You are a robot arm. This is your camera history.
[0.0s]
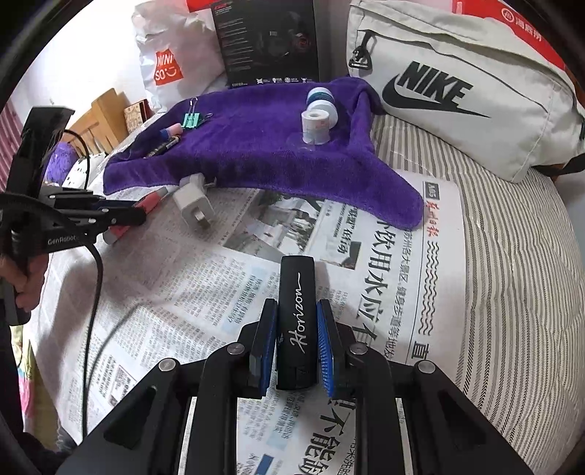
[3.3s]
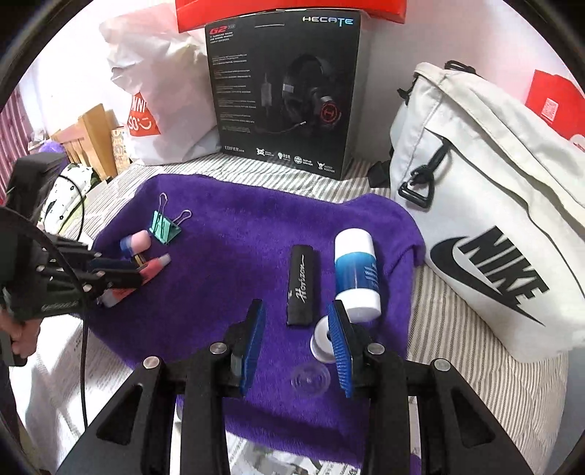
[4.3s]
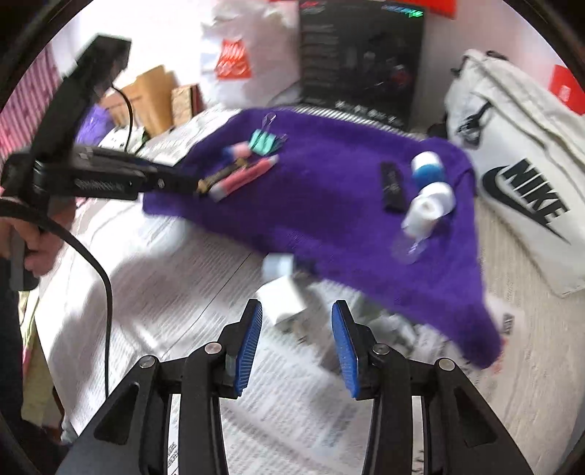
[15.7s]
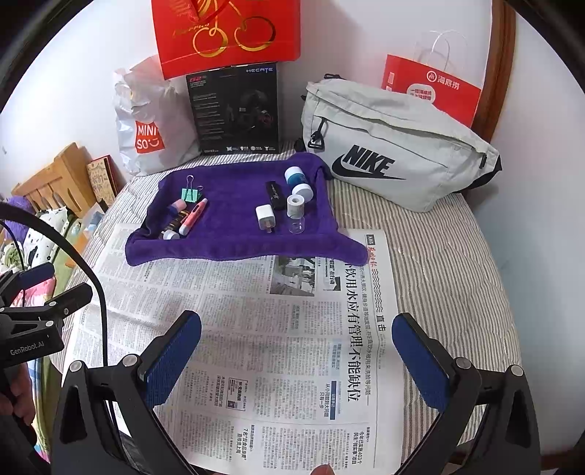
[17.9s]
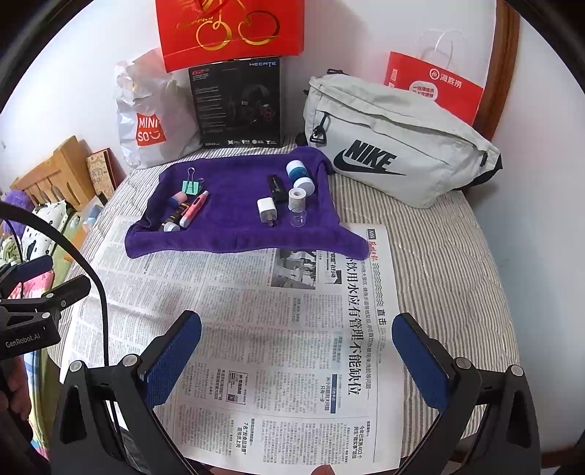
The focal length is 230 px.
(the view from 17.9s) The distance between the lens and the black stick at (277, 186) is 401 mm.
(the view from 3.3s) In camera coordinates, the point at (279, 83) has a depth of 224 mm.
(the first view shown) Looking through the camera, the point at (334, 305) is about 129 mm away.
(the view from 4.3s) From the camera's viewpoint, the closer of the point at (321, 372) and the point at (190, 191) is the point at (321, 372).
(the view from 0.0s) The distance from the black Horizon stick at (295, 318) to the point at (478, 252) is 149 mm.
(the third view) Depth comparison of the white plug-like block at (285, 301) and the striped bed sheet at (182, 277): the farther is the striped bed sheet.
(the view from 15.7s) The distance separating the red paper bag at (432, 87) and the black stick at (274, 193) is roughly 423 mm.
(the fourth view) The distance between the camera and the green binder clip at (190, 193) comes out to 405 mm.
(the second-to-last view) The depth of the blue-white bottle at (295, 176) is 398 mm.
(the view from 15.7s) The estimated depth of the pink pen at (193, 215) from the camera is 368 mm.
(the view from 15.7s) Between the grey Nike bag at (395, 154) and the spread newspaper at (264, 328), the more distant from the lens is the grey Nike bag.
